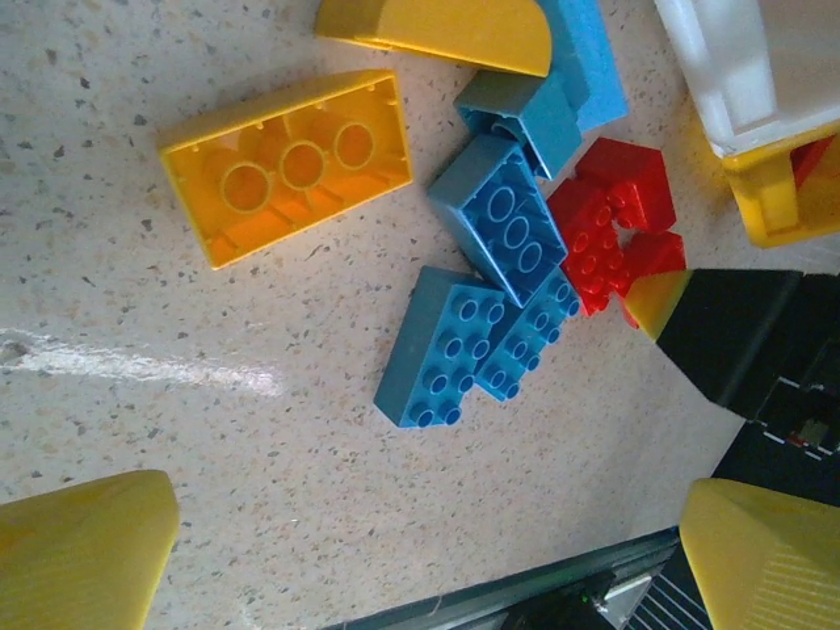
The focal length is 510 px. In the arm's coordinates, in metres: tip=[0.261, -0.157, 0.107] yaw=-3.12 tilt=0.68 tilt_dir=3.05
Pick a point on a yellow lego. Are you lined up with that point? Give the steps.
Yellow lego: at (267, 167)
Going straight down, the gripper lands at: (232, 299)
Error right in the picture ≈ 0.010 m
Error up in the picture ≈ 0.043 m
Picture right, in the arm's axes = (cos(yaw), sin(yaw)) = (cos(-3.12), sin(-3.12)) = (-1.000, -0.022)
Picture up, in the arm's axes = (-sin(yaw), cos(yaw)) = (0.022, -1.000)
Move = error right × picture right + error up × picture up = 0.010 × (-1.000, -0.022) + 0.043 × (0.022, -1.000) = (-0.009, -0.043) m
Goal = tip + move = (0.261, -0.157) + (-0.009, -0.043) = (0.252, -0.200) m
Distance to move = √((-0.009)² + (-0.043)²) = 0.044 m
Lined up (within 0.02 m)? 0.044 ≥ 0.02, so no
